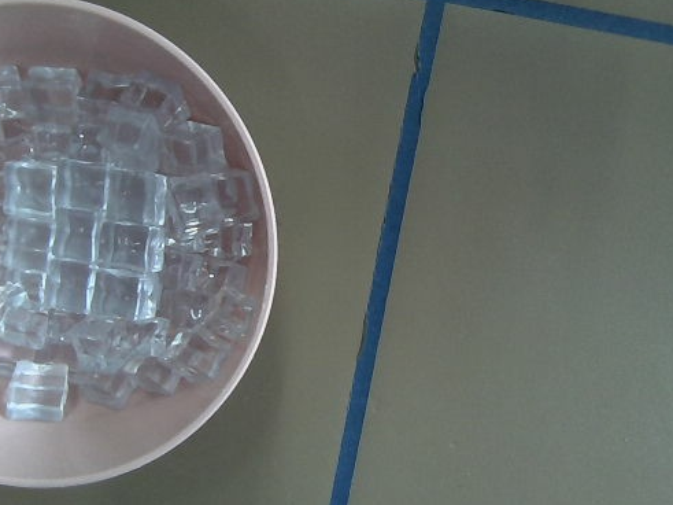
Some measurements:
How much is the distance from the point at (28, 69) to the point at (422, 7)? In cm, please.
20.0
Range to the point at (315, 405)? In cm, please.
35.7
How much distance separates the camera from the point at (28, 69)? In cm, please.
30.9
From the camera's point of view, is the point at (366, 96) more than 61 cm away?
no
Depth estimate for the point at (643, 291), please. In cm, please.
34.0
